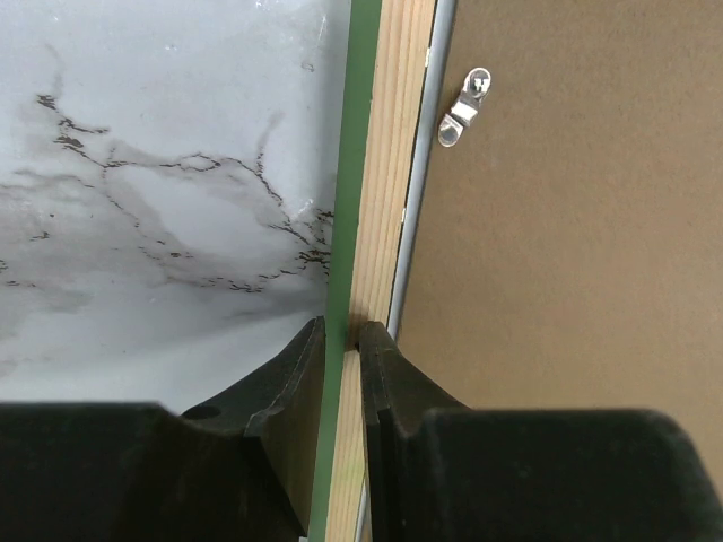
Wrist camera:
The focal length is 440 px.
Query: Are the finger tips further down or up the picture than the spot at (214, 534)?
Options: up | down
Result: up
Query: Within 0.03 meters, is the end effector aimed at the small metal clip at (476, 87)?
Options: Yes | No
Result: No
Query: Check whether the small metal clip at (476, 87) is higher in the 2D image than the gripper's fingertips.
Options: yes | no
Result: yes
